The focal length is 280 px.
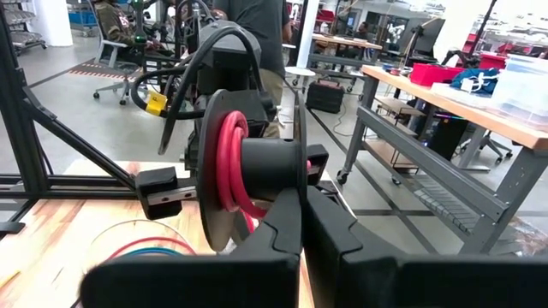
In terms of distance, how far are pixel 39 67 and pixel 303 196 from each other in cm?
529.8

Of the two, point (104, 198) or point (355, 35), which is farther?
point (355, 35)

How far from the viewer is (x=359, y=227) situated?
2.80 inches

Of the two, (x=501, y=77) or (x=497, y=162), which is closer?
(x=501, y=77)

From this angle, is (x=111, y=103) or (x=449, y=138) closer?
(x=449, y=138)

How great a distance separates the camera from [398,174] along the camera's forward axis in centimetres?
176.0

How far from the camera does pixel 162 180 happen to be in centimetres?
23.8

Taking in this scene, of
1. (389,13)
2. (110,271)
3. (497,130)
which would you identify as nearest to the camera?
(110,271)

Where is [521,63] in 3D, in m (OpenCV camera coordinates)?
(0.933, -0.327, 1.026)

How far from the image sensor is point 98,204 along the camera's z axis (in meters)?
0.640

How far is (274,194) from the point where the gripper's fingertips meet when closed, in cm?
1.5

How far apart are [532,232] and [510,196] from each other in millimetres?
489

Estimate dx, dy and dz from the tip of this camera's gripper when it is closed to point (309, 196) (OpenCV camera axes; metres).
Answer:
(0.002, -0.003, -0.016)

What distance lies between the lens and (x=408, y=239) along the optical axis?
1851 mm

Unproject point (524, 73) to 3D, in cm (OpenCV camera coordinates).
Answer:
(93.0, -28.8, 101.3)

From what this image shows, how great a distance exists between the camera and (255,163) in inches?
4.76

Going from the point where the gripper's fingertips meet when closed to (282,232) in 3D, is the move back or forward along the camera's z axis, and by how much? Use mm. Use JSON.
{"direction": "back", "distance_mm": 42}

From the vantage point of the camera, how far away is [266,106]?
248 millimetres

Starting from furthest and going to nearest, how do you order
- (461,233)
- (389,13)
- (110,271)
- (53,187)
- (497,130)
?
1. (389,13)
2. (461,233)
3. (497,130)
4. (53,187)
5. (110,271)

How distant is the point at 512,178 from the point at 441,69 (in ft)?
2.172

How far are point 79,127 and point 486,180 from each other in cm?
404.9

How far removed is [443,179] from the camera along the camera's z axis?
1.337 meters

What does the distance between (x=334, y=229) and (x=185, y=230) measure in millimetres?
601

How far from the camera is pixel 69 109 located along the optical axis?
294.0cm

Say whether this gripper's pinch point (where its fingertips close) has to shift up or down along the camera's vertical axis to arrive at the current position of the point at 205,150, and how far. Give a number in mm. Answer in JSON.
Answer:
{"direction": "up", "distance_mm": 19}

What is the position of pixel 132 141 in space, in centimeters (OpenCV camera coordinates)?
(-128.6, -8.7, 251.1)

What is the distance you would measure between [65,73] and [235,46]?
192.24 inches
